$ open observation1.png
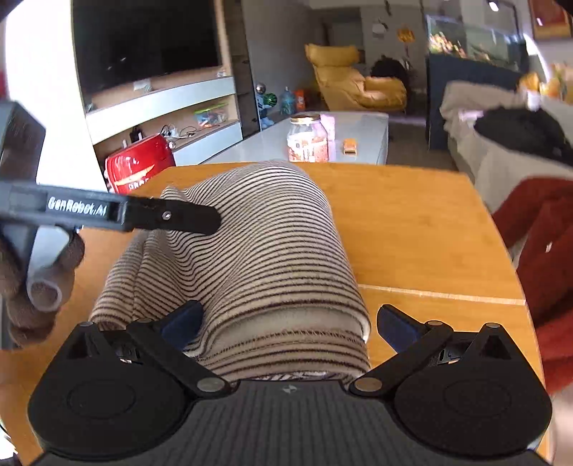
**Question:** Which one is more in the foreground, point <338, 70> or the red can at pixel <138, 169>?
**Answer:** red can at pixel <138, 169>

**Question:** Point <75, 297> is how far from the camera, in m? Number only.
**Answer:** 0.22

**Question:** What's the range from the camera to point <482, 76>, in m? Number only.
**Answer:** 1.42

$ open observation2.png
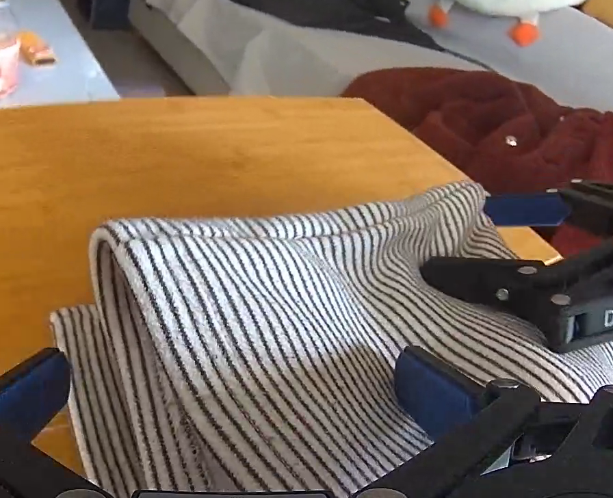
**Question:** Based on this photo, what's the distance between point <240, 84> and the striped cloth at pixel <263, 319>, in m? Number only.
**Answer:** 1.16

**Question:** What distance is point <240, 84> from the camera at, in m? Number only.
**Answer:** 1.22

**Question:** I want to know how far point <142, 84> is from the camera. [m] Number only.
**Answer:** 1.67

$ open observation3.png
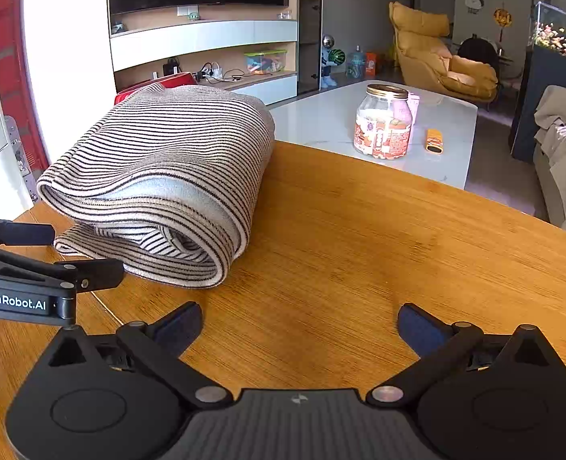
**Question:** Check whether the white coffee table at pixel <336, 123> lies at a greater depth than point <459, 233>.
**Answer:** Yes.

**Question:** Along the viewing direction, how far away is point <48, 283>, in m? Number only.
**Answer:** 0.10

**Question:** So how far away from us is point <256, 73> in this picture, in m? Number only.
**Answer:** 2.33

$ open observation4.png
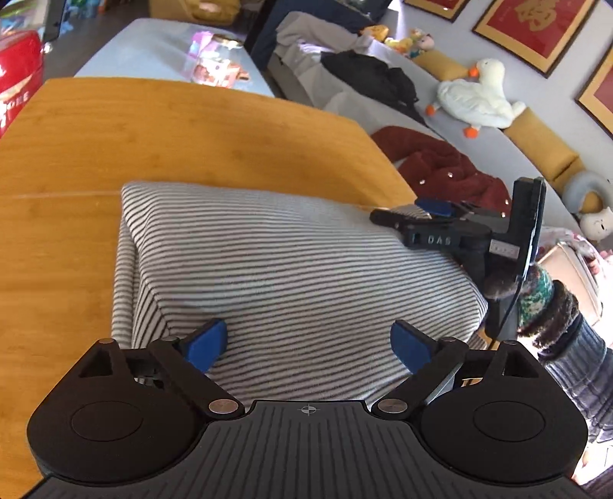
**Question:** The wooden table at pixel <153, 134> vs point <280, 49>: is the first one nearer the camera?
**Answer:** Yes.

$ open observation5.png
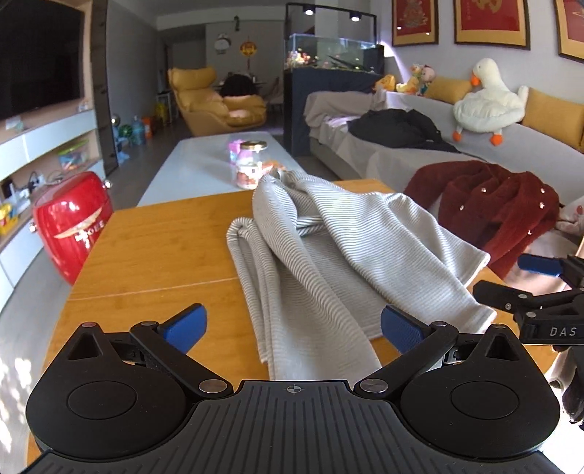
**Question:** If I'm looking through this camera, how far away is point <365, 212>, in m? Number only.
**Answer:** 0.40

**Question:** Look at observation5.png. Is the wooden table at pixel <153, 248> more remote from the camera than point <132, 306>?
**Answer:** Yes.

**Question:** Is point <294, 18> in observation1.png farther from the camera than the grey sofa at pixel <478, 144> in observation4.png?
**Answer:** Yes.

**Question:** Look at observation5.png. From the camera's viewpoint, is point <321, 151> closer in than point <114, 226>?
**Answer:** No.

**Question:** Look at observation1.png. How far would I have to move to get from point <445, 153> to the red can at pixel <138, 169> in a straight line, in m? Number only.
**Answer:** 2.20

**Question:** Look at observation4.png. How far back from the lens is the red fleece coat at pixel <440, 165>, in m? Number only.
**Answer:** 0.84

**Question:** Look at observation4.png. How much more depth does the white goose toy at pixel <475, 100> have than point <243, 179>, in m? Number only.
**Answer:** 0.92

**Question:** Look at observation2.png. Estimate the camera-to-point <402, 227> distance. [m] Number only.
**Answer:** 0.21

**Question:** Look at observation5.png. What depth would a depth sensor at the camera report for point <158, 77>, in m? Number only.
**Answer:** 4.61

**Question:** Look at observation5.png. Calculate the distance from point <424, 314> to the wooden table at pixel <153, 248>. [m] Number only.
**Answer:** 0.37

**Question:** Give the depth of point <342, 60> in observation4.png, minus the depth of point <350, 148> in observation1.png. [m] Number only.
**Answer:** 0.47

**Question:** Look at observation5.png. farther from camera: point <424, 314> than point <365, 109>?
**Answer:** No.

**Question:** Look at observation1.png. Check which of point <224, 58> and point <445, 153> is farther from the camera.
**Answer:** point <224, 58>

